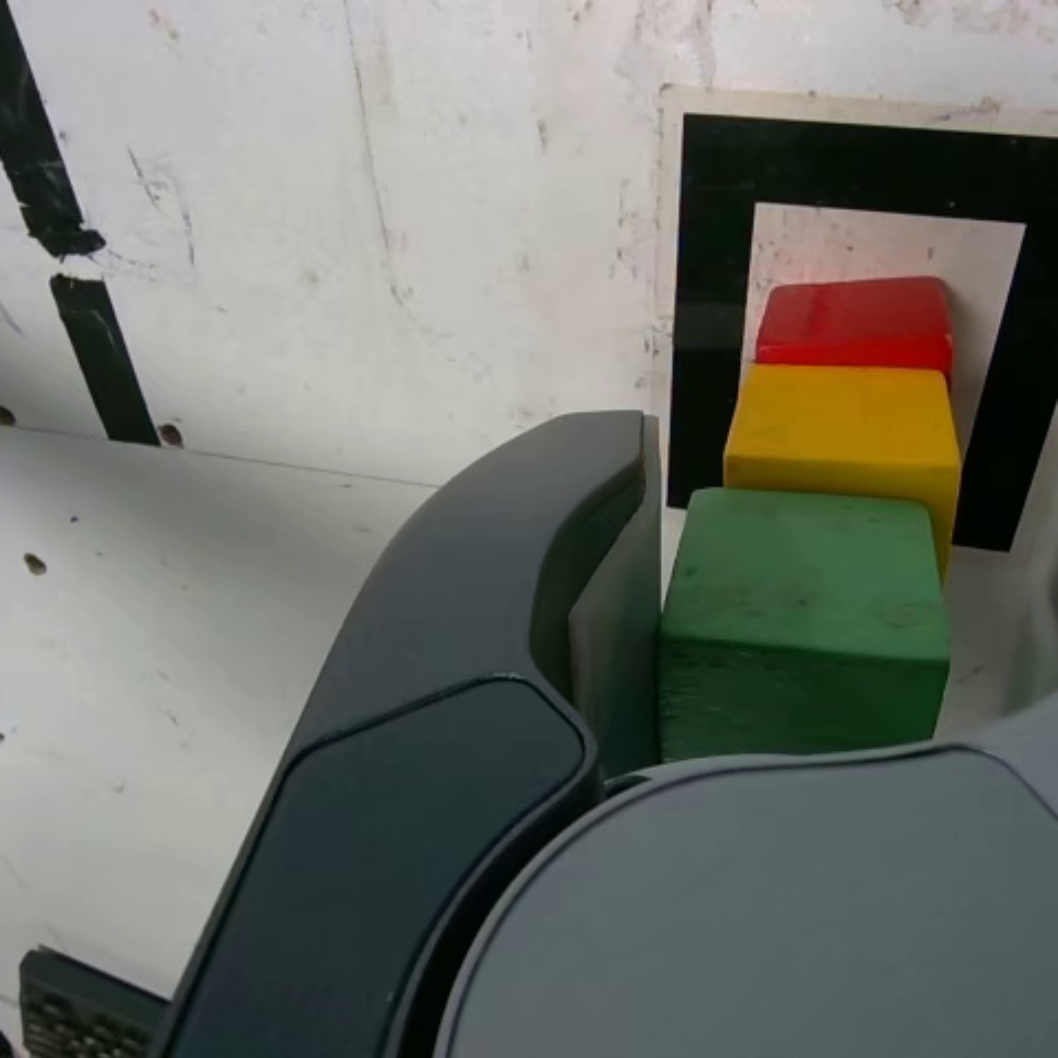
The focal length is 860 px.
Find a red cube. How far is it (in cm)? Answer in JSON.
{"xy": [856, 325], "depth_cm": 18.2}
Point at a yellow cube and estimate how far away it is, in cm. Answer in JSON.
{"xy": [845, 430], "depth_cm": 15.0}
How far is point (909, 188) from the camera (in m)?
0.192
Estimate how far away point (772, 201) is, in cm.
20.0
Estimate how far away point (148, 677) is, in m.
0.356
